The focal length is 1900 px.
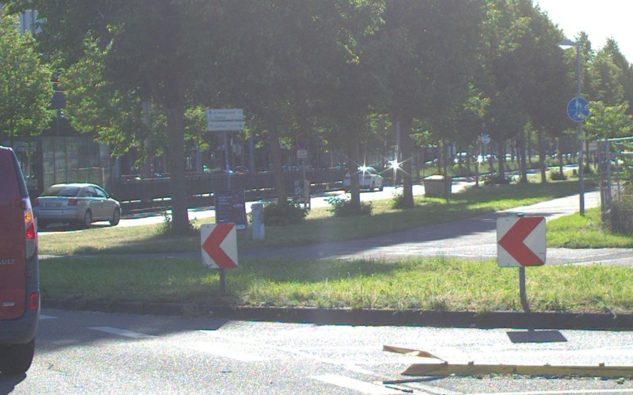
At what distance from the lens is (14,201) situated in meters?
13.6

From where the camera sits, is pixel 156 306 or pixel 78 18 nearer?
pixel 156 306

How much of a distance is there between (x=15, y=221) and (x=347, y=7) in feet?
98.4

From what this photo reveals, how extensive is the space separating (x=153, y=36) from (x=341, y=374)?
28287 millimetres

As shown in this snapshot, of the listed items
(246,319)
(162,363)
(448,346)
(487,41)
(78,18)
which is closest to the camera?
(162,363)

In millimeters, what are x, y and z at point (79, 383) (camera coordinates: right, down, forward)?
(-1752, 1365, 14124)

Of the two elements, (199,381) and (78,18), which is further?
(78,18)

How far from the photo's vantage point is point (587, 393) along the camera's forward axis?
12798 mm

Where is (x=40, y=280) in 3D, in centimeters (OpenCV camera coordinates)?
(-196, 59, 1362)

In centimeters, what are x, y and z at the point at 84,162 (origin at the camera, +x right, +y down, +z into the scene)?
(-870, -132, 7159)

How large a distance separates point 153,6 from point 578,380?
96.2ft

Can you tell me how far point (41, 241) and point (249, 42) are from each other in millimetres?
28346

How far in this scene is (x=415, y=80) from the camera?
62068mm

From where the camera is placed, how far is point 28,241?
13572 mm

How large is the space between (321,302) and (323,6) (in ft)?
73.1

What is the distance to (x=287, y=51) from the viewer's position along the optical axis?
4198 cm

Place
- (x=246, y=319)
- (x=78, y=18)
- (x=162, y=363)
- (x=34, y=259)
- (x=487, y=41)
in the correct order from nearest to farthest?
(x=34, y=259) < (x=162, y=363) < (x=246, y=319) < (x=78, y=18) < (x=487, y=41)

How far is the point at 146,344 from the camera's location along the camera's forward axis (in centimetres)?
1741

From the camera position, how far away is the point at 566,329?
18.2 meters

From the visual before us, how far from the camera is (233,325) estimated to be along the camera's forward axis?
19.7 metres

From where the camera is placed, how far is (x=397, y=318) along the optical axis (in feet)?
63.0

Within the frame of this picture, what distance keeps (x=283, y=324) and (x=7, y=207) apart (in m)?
6.51
